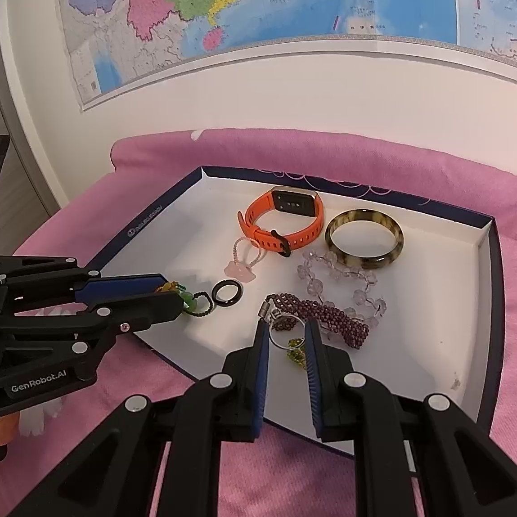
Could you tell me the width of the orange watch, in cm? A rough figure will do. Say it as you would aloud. Six centimetres
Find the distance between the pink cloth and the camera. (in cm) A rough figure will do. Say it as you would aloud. Eleven centimetres
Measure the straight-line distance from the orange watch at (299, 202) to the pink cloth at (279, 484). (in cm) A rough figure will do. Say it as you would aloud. Twenty-one centimetres
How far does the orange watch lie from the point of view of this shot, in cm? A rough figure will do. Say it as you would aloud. Twenty-three centimetres
